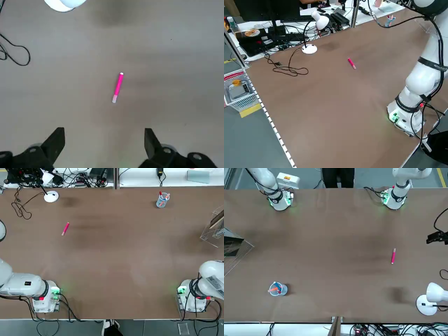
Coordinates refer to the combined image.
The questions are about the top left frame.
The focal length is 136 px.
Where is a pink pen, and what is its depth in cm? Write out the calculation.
Pixel: (117, 87)
Endpoints: (113, 102), (122, 72)
Apparent span = √((122 - 113)² + (102 - 72)²) = 31 px
Physical span ≈ 13.3 cm
Distance from the camera = focal length × physical span / apparent span = 136 × 13.3 / 31 = 58.3 cm
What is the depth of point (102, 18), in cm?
50.3
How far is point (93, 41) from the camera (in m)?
0.523
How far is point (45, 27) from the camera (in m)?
0.503
